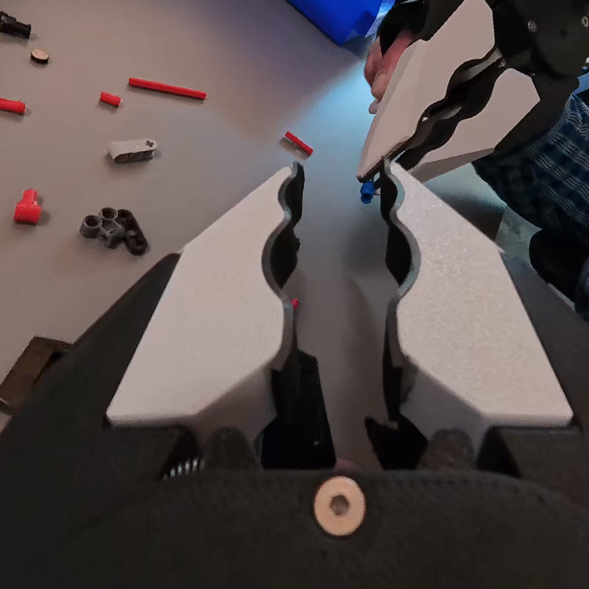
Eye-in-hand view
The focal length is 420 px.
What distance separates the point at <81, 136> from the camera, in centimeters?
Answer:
Around 21.7cm.
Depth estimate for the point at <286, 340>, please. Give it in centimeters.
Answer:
7.7cm or so.
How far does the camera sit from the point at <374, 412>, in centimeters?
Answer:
Looks like 22.6cm.
